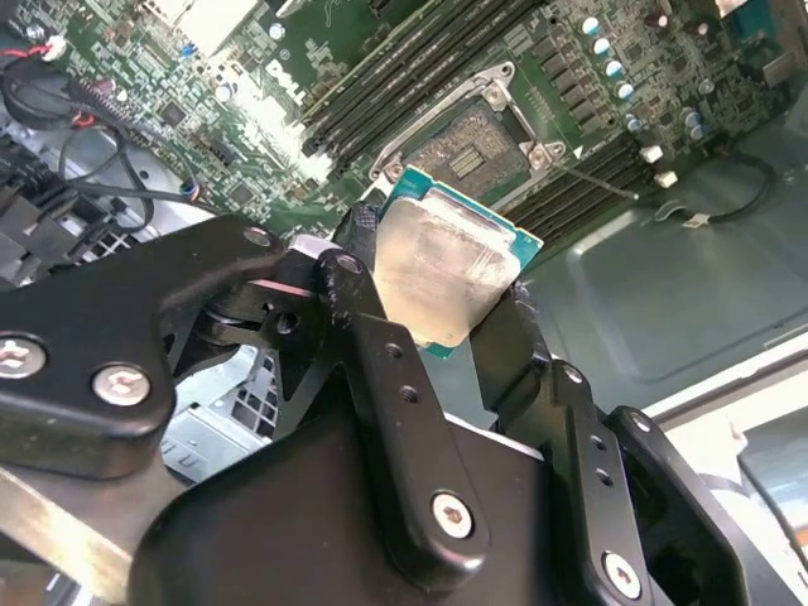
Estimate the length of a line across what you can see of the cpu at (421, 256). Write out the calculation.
Actual size ≈ 4.0 cm
Opposite edges: (377, 230), (496, 302)
Size in pixels = sqrt((496 - 377)^2 + (302 - 230)^2) = 139 px
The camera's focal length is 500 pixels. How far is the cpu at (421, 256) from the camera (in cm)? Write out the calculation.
Depth = focal length * actual size / size in pixels = 500 * 4.0 / 139 = 14.4 cm
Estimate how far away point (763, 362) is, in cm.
19.5
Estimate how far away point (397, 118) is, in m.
0.284
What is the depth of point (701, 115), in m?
0.283
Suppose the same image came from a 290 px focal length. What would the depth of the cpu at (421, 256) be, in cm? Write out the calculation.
Depth = focal length * actual size / size in pixels = 290 * 4.0 / 139 = 8.3 cm
